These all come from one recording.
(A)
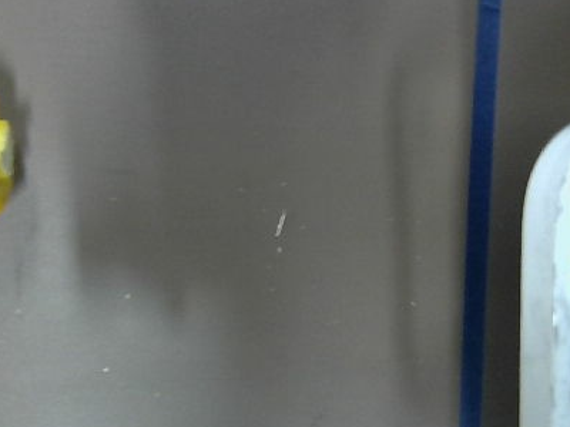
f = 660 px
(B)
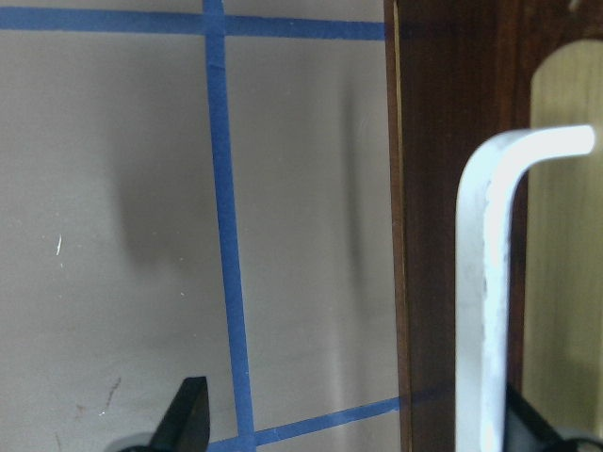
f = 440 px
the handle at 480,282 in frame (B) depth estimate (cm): 13.3
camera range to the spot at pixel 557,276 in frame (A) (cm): 13.6
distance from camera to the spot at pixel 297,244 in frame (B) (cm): 25.9
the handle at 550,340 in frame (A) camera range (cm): 13.6
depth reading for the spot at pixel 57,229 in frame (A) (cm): 24.5
